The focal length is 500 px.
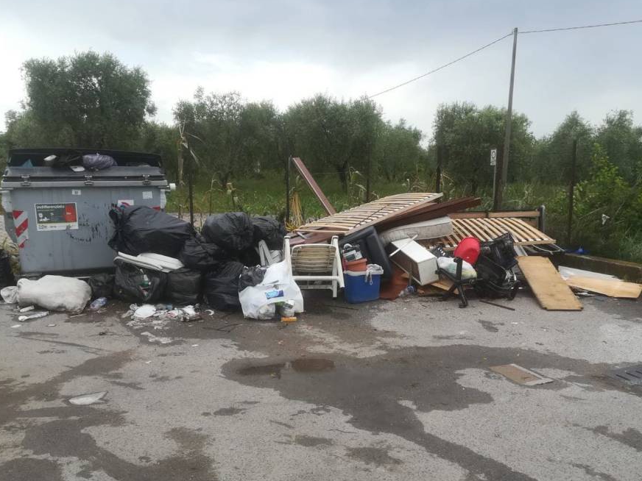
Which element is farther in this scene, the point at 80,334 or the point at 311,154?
the point at 311,154

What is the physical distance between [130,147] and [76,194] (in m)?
22.0

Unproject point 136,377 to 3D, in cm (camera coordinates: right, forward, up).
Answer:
(-153, 418, -114)

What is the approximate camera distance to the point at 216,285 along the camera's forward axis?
6226mm

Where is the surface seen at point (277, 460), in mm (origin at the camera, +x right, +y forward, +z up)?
(-256, 2916, -1288)

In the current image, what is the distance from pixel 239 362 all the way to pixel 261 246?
100.0 inches

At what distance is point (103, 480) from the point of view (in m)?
2.70

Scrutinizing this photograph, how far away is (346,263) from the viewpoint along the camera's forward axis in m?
6.55

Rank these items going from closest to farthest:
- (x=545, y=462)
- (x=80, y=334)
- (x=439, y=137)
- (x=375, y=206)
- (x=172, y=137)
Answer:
(x=545, y=462), (x=80, y=334), (x=375, y=206), (x=439, y=137), (x=172, y=137)

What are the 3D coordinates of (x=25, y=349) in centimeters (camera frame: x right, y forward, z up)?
(-283, 485, -105)

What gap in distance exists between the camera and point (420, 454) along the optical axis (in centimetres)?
297

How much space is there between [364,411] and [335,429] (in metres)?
0.35

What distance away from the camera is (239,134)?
28790mm

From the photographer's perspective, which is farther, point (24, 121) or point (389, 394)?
point (24, 121)

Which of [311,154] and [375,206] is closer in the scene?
[375,206]

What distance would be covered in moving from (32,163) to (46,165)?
0.27 meters

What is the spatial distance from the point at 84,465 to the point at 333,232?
456 centimetres

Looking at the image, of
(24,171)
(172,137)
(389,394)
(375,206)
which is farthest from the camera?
(172,137)

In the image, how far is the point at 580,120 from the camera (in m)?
28.8

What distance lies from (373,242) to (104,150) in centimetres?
411

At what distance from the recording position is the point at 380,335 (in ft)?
17.7

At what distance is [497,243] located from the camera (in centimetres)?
694

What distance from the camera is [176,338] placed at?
5.25 metres
